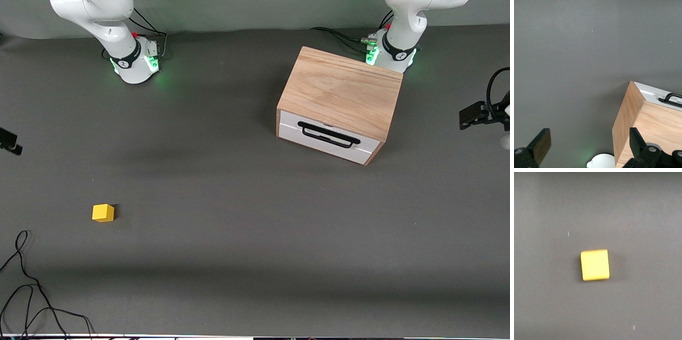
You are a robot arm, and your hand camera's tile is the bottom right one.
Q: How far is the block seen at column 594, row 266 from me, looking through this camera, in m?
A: About 0.550 m from the camera.
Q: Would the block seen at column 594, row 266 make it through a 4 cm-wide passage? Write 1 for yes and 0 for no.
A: 0
